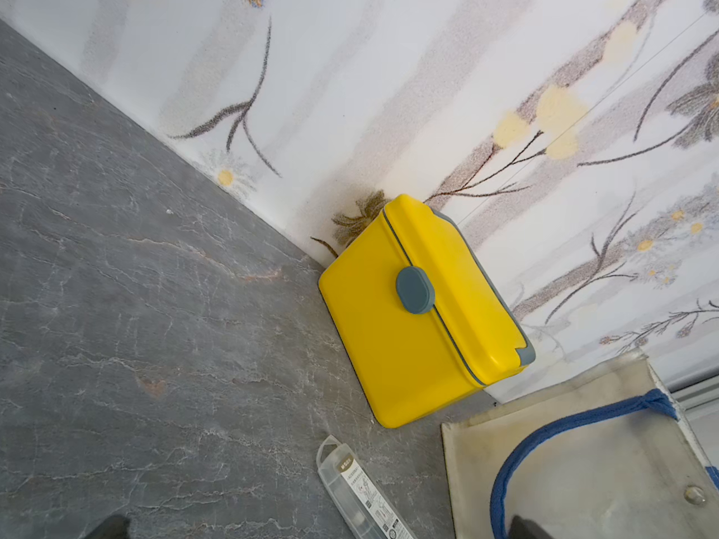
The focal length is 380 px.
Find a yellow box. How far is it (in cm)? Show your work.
Pixel: (431, 333)
Edge pixels: (377, 216), (461, 398)
Size in the image = √((461 - 377)² + (398 - 216)²) = 200 px
Real size ≈ 19.9 cm
Depth = focal length × real size / size in the image = 380 × 19.9 / 200 = 37.8 cm
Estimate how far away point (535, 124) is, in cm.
43.9
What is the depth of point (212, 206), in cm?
42.0
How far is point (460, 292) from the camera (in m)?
0.36
